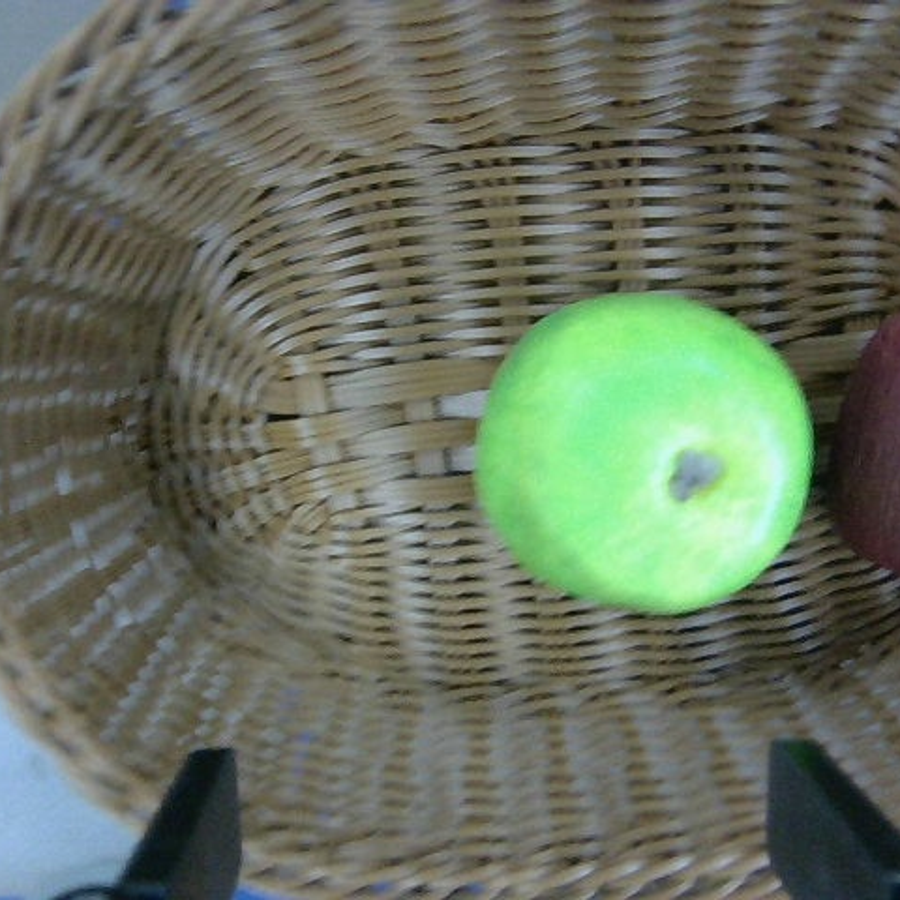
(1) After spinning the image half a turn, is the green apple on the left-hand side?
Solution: yes
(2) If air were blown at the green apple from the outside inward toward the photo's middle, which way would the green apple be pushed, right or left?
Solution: left
